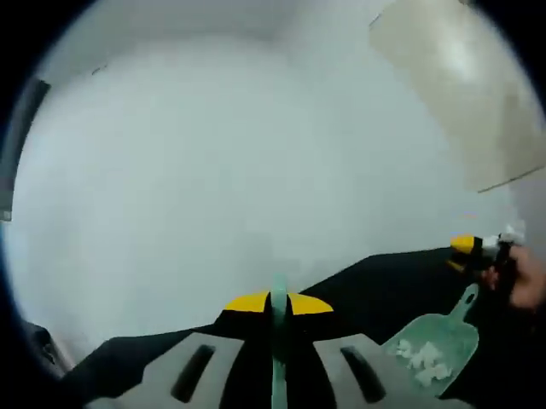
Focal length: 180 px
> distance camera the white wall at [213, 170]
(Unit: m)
Looks like 0.602 m.
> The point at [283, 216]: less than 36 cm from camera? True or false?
False.
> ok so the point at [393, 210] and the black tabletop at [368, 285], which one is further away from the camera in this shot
I'd go with the point at [393, 210].
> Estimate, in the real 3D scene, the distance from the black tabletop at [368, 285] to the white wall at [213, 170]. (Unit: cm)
The distance is about 63.1 cm.
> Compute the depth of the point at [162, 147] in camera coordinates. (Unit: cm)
Roughly 54.1 cm from the viewpoint.
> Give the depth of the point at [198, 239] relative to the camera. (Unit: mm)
542 mm.
